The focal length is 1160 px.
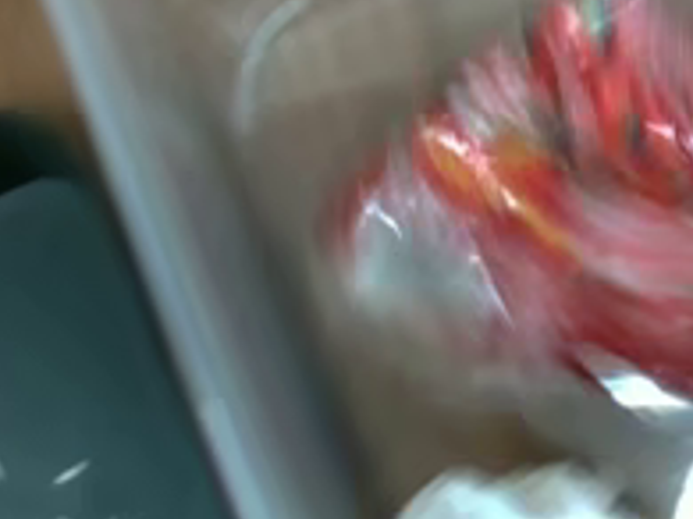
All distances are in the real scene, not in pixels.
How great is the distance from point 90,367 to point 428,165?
10.5 centimetres

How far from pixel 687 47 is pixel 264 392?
14.6 cm

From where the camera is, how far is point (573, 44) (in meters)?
0.28

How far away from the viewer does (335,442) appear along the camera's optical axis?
29.7cm

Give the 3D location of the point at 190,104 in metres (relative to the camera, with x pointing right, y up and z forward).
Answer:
(-0.039, 0.038, 0.294)

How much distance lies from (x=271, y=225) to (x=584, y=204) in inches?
3.35

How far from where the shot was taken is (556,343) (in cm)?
26.6

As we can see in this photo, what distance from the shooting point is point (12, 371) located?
304mm

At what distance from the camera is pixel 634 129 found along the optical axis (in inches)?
10.56

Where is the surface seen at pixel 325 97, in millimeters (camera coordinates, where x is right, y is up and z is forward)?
(-5, 42, 307)

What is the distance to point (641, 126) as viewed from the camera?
0.882 feet

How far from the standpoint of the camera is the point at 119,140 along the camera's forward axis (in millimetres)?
212

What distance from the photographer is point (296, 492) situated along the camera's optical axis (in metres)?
0.23

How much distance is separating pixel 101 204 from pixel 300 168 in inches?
2.06

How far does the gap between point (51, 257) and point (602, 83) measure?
147mm

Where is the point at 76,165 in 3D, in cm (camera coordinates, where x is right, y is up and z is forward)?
(-6.7, 2.3, 29.2)

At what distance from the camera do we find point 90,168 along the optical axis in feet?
0.96
